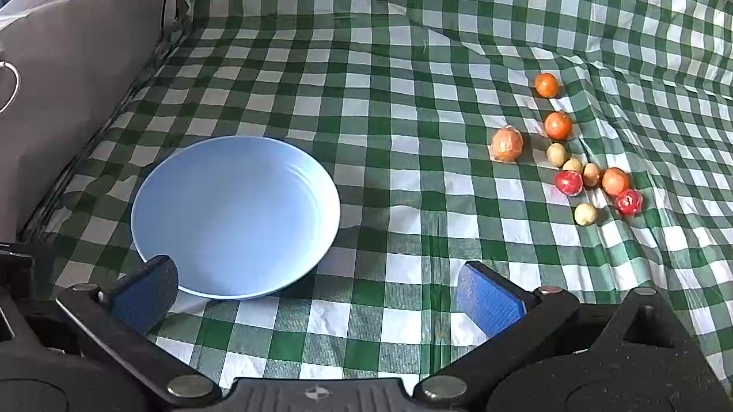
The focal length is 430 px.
Would rotating the camera to the right push the blue plate located at x=245, y=212 further from the centre of view?
[a] yes
[b] no
Answer: [a] yes
If the blue plate located at x=245, y=212 were slid straight up to the top edge of the photo, would it still be in the left half?
[a] yes
[b] no
Answer: [a] yes
